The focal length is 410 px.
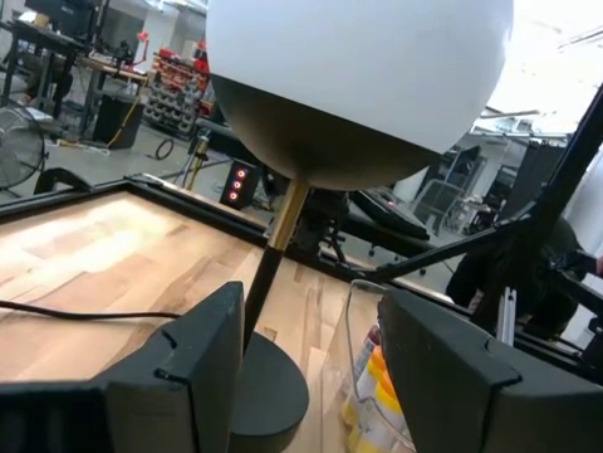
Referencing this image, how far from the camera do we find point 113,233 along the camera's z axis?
0.585 m

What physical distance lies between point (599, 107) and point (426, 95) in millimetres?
524

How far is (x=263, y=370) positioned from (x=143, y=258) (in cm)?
30.0

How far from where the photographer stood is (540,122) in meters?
4.591

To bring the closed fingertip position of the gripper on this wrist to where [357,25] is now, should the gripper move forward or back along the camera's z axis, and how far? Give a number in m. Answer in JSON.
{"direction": "forward", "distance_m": 0.119}

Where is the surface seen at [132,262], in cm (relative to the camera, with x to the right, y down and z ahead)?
(-22.8, 4.8, 53.4)

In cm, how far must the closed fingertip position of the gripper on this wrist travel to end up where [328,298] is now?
52.1

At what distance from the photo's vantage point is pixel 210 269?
1.935 feet

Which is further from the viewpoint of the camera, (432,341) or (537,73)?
(537,73)

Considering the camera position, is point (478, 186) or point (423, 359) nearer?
point (423, 359)

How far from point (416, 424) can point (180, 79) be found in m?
4.286

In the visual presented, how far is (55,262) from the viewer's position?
467 mm

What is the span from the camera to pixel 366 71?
23.3 centimetres

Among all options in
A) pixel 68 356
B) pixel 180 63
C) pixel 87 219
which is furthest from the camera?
pixel 180 63

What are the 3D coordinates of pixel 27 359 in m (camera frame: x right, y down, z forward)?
(-0.228, 0.110, 0.321)

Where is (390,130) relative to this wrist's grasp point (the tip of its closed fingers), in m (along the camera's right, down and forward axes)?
(0.048, -0.077, 0.133)

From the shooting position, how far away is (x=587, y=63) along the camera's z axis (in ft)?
13.739

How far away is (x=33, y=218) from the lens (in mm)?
547

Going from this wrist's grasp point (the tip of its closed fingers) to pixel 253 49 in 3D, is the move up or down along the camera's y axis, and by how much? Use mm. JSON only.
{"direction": "up", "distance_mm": 125}

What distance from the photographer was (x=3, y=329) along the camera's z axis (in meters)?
0.340

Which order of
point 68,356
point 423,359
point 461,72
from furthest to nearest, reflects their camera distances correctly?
1. point 68,356
2. point 461,72
3. point 423,359

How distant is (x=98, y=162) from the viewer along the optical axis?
3.176 metres

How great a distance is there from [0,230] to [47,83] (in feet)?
11.537

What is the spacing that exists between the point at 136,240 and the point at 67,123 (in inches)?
140.63

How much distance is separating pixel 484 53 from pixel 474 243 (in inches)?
19.49

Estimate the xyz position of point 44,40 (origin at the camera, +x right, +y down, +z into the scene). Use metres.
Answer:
(-2.092, -1.509, 3.178)

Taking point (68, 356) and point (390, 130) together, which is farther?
point (68, 356)
